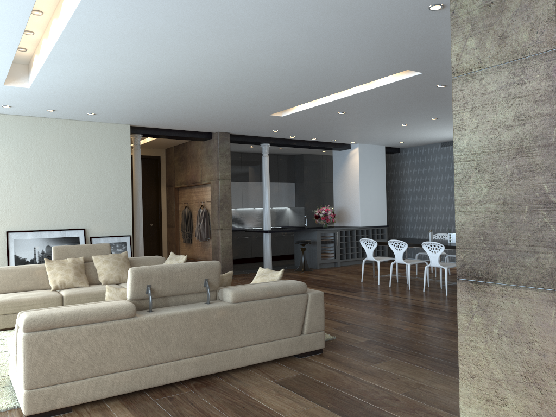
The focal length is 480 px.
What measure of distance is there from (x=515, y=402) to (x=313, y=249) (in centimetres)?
915

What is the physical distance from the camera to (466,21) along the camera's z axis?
2337mm

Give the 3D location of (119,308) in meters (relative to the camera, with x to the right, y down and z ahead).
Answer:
(-1.16, 0.73, 3.52)

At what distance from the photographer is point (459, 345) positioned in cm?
240

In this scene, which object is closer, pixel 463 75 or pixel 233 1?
pixel 463 75

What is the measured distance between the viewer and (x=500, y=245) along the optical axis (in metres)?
2.21

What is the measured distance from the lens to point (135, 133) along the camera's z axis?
9.10 metres

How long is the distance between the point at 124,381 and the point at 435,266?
548cm

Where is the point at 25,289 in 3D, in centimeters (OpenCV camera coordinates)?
(-328, 105, 625)

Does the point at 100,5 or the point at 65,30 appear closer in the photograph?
the point at 100,5

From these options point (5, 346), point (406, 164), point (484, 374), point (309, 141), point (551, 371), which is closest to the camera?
point (551, 371)

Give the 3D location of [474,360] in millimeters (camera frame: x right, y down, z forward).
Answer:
(951, 736, 2327)

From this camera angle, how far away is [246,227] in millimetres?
13601

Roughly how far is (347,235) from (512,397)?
965cm

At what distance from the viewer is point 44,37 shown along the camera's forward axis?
199 inches

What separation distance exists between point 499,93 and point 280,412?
2384 mm

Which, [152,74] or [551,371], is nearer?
[551,371]

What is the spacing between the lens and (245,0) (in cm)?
372

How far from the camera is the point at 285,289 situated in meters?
4.33

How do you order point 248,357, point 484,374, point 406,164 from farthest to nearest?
point 406,164 → point 248,357 → point 484,374

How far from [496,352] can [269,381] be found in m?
2.08

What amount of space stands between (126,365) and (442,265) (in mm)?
5591

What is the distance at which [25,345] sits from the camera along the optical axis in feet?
10.4
